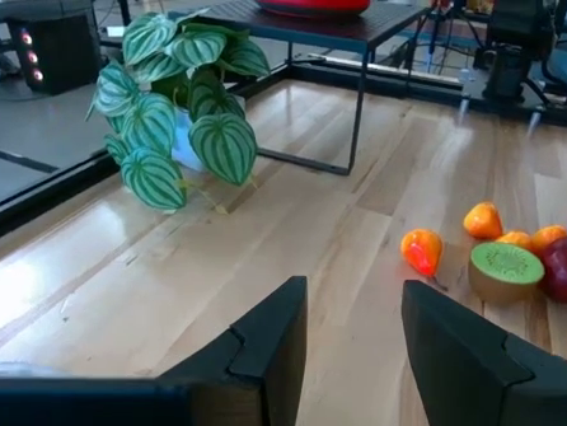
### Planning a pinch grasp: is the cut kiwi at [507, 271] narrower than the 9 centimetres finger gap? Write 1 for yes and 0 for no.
1

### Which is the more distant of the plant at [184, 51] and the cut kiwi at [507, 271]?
the plant

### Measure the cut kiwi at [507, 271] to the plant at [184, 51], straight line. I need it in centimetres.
31.6 centimetres

